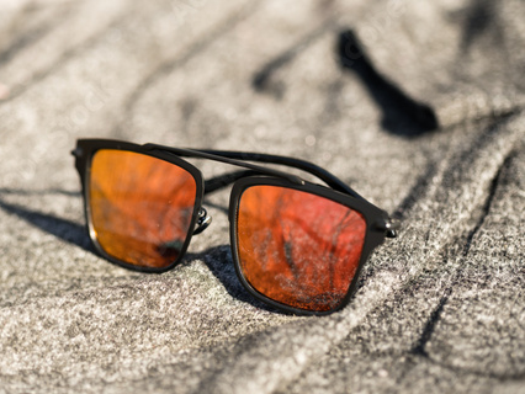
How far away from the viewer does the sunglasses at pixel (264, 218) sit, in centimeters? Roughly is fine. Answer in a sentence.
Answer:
The distance between the lens and the sunglasses at pixel (264, 218) is 32 centimeters.
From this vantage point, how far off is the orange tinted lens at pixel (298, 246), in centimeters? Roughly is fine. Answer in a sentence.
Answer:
The estimated depth of the orange tinted lens at pixel (298, 246) from the camera is 31 centimeters.
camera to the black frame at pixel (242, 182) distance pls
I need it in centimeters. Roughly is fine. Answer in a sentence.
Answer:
Measured from the camera, the black frame at pixel (242, 182) is 32 centimeters away.
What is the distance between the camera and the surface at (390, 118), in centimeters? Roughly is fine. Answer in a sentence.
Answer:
From where the picture was taken, the surface at (390, 118) is about 43 centimeters away.
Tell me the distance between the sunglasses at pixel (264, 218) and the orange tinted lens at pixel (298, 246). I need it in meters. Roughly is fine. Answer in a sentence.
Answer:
The orange tinted lens at pixel (298, 246) lies at a distance from the sunglasses at pixel (264, 218) of about 0.02 meters.
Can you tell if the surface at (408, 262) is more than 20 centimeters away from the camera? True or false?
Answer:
True
